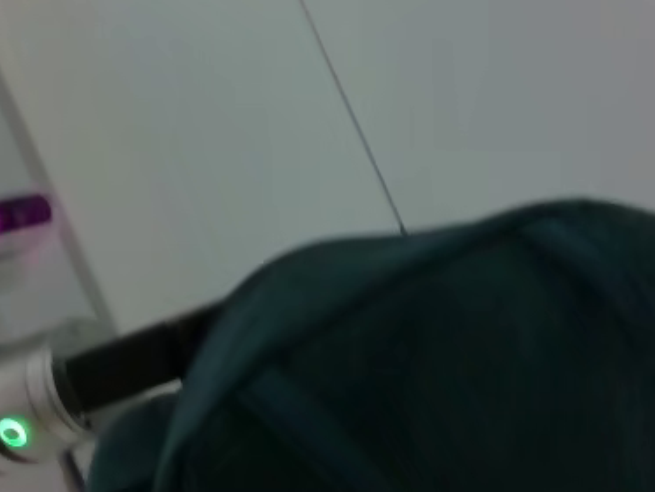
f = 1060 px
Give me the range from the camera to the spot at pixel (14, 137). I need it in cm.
137 centimeters.
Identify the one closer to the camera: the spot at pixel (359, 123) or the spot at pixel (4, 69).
The spot at pixel (359, 123).
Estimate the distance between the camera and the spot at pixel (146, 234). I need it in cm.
117 centimeters.
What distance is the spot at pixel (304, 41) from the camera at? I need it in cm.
77 centimeters.
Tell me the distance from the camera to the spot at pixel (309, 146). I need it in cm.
82 centimeters.
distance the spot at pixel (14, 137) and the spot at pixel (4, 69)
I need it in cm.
9 centimeters.
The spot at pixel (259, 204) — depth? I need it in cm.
93 centimeters.
